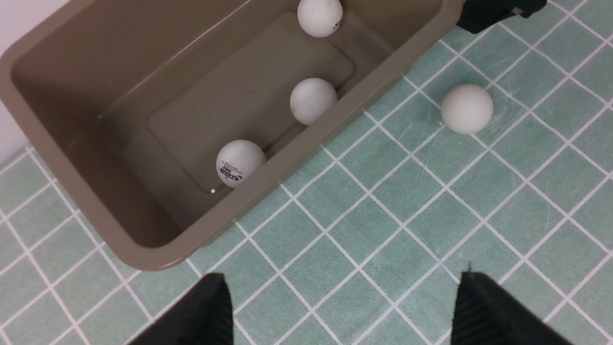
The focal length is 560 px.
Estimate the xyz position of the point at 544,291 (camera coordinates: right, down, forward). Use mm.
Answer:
(173, 86, 401)

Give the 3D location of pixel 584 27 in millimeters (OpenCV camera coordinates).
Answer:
(242, -126, 479)

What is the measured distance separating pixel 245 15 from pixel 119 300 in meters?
0.279

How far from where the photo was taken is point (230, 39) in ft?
1.726

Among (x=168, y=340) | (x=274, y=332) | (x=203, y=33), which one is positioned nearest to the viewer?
(x=168, y=340)

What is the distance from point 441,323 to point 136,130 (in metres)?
0.305

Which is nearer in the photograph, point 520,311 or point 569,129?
point 520,311

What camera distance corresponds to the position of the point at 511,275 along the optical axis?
0.408 m

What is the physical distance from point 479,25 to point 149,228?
0.993ft

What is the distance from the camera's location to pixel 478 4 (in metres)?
0.423

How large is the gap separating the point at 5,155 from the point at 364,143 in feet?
1.044

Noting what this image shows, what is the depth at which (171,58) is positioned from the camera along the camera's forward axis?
524 mm

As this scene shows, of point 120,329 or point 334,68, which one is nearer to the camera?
point 120,329

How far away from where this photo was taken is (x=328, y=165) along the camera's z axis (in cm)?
46.4

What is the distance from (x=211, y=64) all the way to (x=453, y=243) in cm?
26.9

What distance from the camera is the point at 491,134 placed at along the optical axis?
454 millimetres

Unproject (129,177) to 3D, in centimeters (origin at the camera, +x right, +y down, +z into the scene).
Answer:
(-14.7, 0.4, 47.2)

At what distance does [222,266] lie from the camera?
443mm

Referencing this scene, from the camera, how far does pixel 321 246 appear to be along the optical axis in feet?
1.435

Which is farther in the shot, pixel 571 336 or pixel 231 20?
pixel 231 20

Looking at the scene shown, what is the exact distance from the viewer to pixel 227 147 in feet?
1.458

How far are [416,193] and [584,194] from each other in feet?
0.417

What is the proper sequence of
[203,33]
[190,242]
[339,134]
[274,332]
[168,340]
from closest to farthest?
[168,340]
[190,242]
[274,332]
[339,134]
[203,33]
